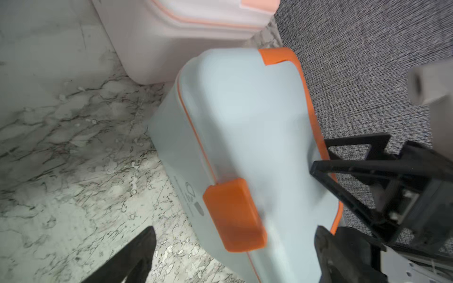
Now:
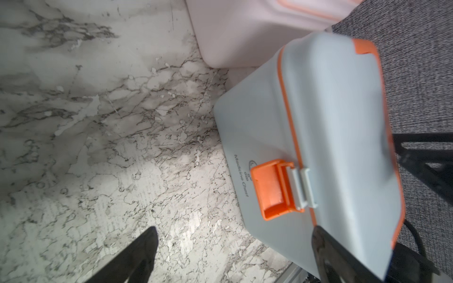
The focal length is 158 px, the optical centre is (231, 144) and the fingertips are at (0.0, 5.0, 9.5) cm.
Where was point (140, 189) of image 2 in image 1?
[56, 238]
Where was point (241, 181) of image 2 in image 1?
[185, 201]
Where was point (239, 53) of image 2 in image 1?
[165, 68]
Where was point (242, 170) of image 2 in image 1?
[183, 190]
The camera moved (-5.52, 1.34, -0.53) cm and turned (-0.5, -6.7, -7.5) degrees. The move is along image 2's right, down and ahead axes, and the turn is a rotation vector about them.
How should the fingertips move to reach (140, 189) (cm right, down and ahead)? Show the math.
Same point in image 1: (56, 238)
Lens distortion: small
Corrected for the turn = (56, 238) rotated by (0.5, 6.7, 7.5) degrees = (84, 206)
Disparity in x = 84 - 140 = -56 px
Pixels from centre = 84 - 231 = -147 px
Depth = (focal length * move right - pixels from centre * move ahead) / disparity = (158 * (-5.52) - (-147) * (-0.53)) / (-56) = (-872.16 - 77.91) / (-56) = -950.07 / (-56) = 17.0 cm
Right of the camera: about -9.8 cm
Down from the camera: about 4.6 cm
Offset = (right, down, depth) - fingertips = (-9.8, 4.6, 17.0) - (0.0, 5.0, 9.5) = (-9.8, -0.4, 7.5) cm
Between the fingers? no
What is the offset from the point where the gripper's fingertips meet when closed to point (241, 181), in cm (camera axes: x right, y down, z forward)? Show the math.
Same point in image 1: (185, 201)
Lens distortion: small
Corrected for the turn = (185, 201) rotated by (0.5, 6.7, 7.5) degrees = (198, 193)
Disparity in x = 198 - 241 = -43 px
Pixels from centre = 198 - 231 = -33 px
Depth = (focal length * move right - pixels from centre * move ahead) / disparity = (158 * (-5.52) - (-33) * (-0.53)) / (-43) = (-872.16 - 17.49) / (-43) = -889.65 / (-43) = 20.7 cm
Right of the camera: about 1.3 cm
Down from the camera: about 4.5 cm
Offset = (right, down, depth) - fingertips = (1.3, 4.5, 20.7) - (0.0, 5.0, 9.5) = (1.3, -0.5, 11.2) cm
Between the fingers? no
